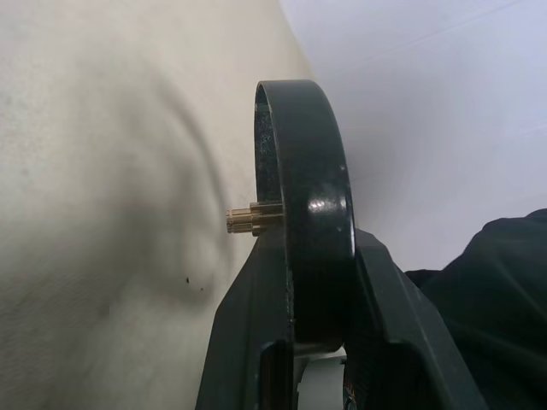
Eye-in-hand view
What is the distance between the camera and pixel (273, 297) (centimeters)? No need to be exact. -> 6 cm.
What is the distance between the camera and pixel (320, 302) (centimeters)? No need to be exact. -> 7 cm.
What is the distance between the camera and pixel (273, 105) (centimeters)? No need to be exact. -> 8 cm.
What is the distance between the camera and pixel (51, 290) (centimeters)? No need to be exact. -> 9 cm.
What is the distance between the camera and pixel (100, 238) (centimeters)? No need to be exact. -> 11 cm.
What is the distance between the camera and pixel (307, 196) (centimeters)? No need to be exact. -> 7 cm.
